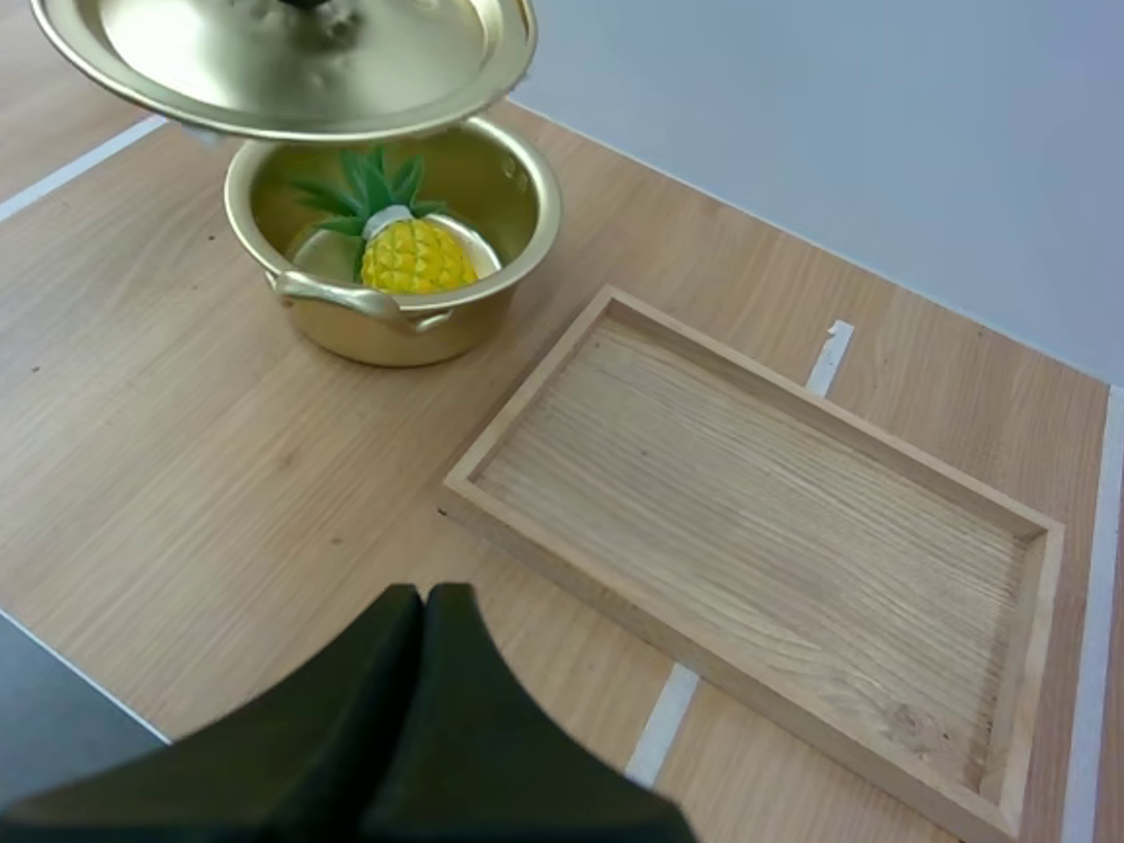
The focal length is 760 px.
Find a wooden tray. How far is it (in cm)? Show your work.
Pixel: (836, 578)
Opposite edges: (528, 378), (1037, 698)
Span in pixels = √((1037 - 528)² + (698 - 378)²) = 601 px
Real span ≈ 26.3 cm
Distance = focal length · real span / span in pixels = 760 · 26.3 / 601 = 33.3 cm
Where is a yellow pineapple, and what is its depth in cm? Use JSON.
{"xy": [406, 252], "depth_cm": 37.7}
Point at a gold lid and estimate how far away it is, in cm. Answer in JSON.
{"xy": [168, 18], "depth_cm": 26.1}
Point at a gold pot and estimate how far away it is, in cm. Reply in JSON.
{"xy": [498, 188], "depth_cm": 44.0}
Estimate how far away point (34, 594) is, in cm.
31.3
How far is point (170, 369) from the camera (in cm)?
38.7
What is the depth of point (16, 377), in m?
0.373
